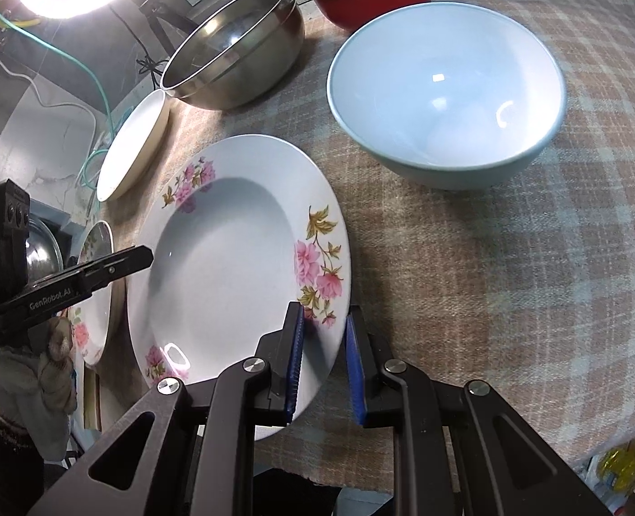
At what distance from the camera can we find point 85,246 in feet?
0.942

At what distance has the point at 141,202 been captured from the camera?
0.278m

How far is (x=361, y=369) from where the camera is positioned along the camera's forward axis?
0.263 ft

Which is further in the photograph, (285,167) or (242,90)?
(242,90)

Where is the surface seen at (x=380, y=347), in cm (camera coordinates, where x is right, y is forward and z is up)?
(2.1, 9.0, -3.1)

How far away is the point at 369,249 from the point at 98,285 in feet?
0.601

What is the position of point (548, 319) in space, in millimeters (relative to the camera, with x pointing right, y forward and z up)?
(111, 97, -32)

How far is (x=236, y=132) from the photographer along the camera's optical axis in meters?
0.218

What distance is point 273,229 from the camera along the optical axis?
15.9 cm

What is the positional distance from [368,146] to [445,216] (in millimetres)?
63

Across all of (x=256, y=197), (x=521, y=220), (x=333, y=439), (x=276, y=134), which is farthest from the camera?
(x=276, y=134)

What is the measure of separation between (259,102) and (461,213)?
0.191 meters

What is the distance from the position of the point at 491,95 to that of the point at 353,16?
12.9cm

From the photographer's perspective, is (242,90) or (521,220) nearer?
(521,220)

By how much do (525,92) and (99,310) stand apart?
458mm

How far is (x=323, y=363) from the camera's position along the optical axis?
0.117 m

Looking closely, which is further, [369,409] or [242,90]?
[242,90]

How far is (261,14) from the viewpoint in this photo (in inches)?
7.36

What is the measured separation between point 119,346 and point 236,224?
0.752ft

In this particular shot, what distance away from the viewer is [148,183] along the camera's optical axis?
27.8 cm

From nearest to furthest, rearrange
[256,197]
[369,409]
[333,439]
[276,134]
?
1. [369,409]
2. [333,439]
3. [256,197]
4. [276,134]

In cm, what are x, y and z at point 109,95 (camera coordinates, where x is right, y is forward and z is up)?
(-51.8, 45.1, 38.9)

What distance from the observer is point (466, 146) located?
12.1 centimetres
